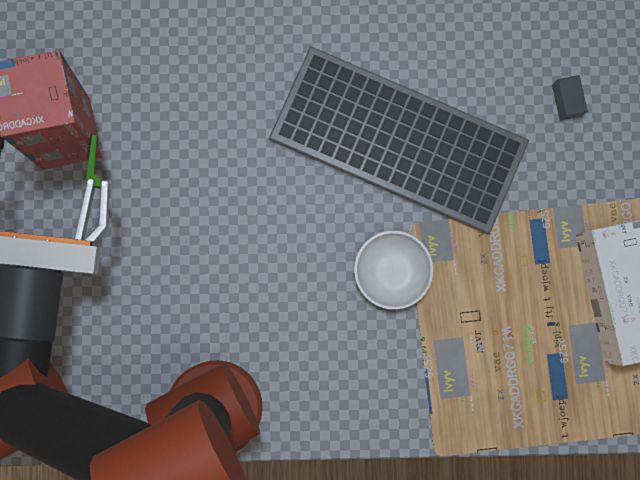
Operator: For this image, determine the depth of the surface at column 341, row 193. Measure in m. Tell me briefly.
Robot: Roughly 1.087 m from the viewpoint.
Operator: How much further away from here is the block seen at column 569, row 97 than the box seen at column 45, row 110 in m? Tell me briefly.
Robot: Around 0.235 m, I think.
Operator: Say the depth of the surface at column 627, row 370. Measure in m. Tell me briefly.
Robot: The camera is 1.066 m from the surface at column 627, row 370.
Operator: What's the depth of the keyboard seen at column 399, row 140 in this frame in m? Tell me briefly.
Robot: The camera is 1.073 m from the keyboard seen at column 399, row 140.
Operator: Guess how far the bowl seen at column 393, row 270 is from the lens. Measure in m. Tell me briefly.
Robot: I'd estimate 1.071 m.
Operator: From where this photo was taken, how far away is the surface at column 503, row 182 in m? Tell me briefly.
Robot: 1.071 m.
